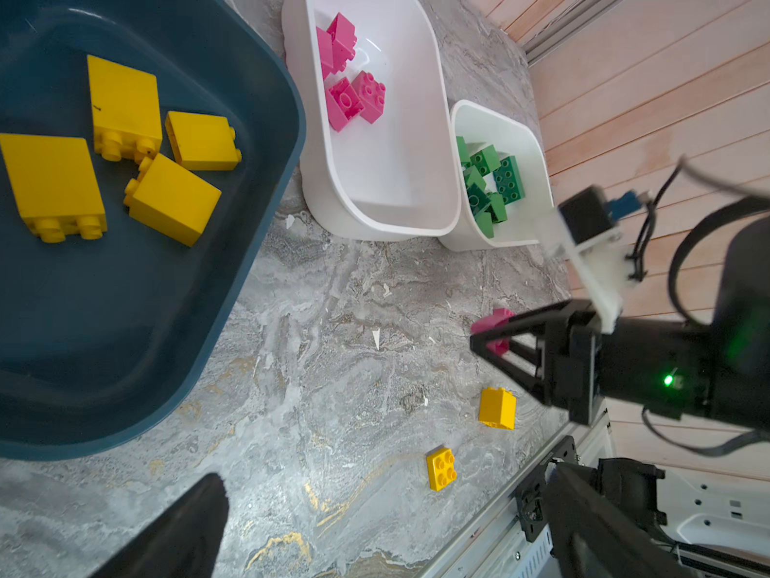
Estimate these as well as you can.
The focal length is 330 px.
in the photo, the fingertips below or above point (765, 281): below
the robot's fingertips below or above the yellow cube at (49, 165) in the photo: below
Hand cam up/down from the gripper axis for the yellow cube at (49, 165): up
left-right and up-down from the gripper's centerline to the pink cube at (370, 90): 10 millimeters to the left, 118 millimeters up
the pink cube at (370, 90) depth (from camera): 335 millimeters
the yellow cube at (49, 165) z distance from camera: 164 millimeters
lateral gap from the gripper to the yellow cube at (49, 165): 166 millimeters to the left
